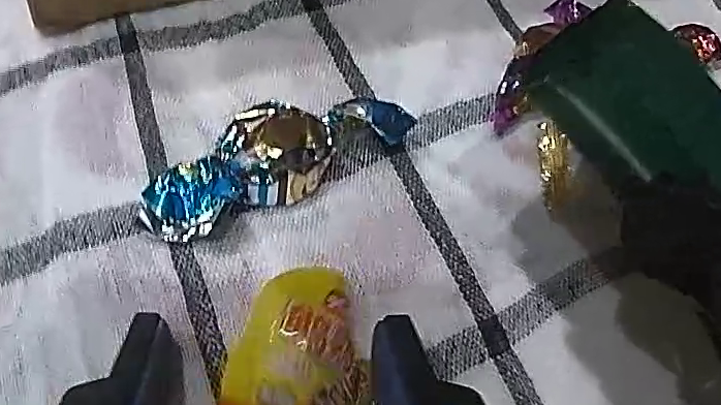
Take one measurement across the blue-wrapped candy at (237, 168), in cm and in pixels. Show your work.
Actual size ≈ 6.3 cm
Opposite edges: (140, 207), (396, 105)
Size in the image = √((396 - 140)² + (207 - 105)²) = 276 px
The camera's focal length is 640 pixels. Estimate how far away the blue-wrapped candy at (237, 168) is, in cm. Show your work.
Distance = focal length · actual size / size in the image = 640 · 6.3 / 276 = 14.6 cm
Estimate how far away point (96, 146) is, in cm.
15.4
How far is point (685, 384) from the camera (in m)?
0.128
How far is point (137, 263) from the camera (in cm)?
13.7
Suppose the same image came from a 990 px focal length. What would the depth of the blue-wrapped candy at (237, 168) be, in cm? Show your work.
Distance = focal length · actual size / size in the image = 990 · 6.3 / 276 = 22.6 cm
